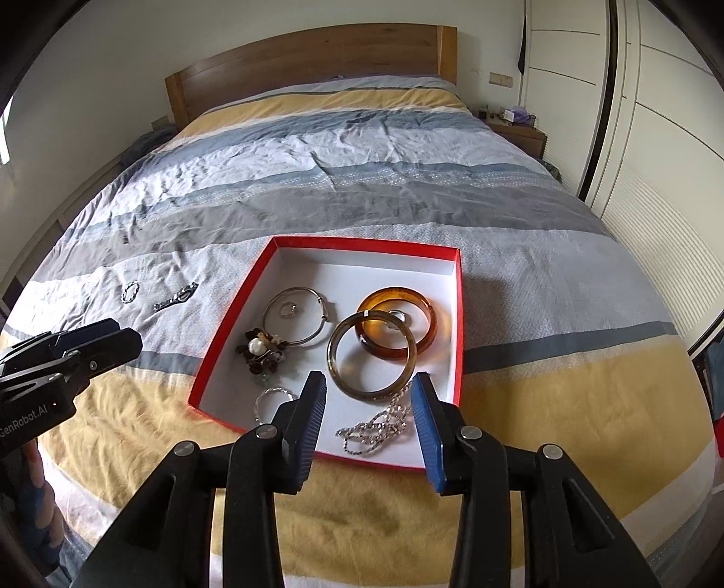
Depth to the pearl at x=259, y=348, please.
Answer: approx. 23.2 cm
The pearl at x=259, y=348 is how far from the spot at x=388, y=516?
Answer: approx. 17.3 cm
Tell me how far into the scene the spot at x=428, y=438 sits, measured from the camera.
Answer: approx. 8.3 cm
